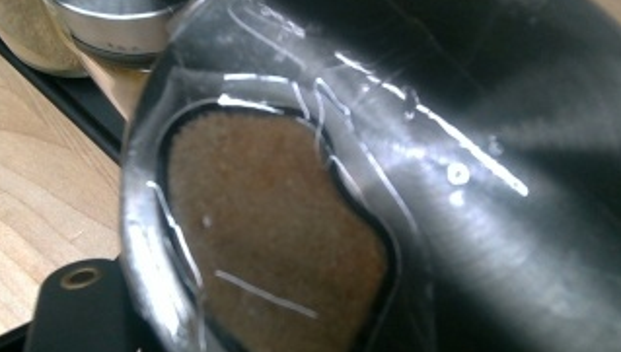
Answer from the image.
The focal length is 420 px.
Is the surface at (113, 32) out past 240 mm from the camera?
no
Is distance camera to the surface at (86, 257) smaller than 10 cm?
no
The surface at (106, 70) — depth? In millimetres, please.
120 mm
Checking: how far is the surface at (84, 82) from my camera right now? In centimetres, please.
21.6 cm
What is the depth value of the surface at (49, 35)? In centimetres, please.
18.5 cm
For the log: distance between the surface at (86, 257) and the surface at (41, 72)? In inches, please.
3.9 in
